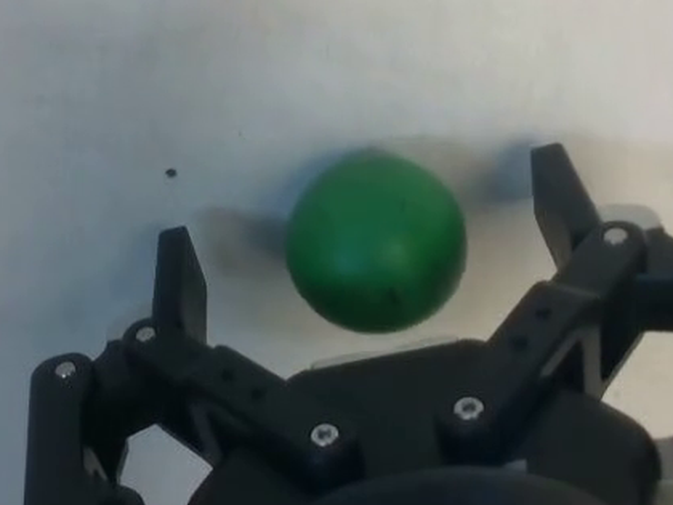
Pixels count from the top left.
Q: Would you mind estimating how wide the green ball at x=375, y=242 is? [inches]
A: 1.6 in
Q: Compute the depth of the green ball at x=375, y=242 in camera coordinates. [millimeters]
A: 217 mm
